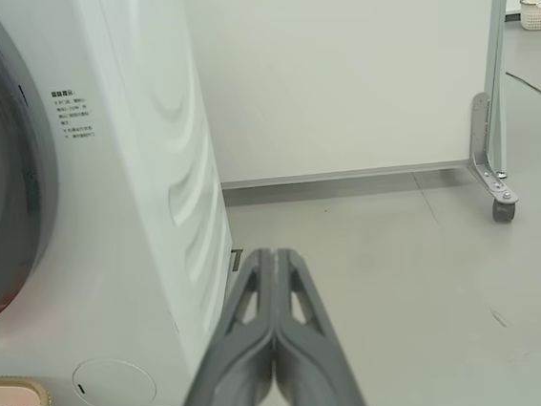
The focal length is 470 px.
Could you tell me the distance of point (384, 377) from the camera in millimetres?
630

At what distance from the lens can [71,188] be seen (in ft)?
1.467

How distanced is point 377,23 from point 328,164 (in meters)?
0.293

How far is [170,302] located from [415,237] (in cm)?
58.6

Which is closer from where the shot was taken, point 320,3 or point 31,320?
point 31,320

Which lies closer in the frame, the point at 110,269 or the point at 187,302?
the point at 110,269

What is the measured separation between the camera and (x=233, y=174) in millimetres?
1076

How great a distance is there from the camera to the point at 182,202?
1.971 ft

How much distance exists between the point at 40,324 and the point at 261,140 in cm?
63.5

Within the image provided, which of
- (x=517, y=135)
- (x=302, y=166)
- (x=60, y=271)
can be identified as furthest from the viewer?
(x=517, y=135)

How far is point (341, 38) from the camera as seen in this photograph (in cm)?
94.2

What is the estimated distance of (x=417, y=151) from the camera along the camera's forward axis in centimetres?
105.1

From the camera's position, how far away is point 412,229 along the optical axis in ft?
3.183

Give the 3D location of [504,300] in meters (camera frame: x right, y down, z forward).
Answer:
(0.370, 0.155, 0.745)

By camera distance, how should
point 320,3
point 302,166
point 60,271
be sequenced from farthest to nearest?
point 302,166
point 320,3
point 60,271

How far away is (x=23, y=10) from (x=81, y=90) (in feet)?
0.232

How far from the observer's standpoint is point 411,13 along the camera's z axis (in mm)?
922

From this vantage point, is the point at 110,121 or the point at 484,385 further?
the point at 484,385

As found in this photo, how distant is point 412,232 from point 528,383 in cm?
41.0

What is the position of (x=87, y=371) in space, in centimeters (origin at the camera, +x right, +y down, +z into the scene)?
(-22.7, 20.6, 55.2)

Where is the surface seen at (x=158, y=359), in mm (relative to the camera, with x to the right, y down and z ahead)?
(-136, 189, 548)

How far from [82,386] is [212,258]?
25.9cm

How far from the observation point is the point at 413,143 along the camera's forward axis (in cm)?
104.2
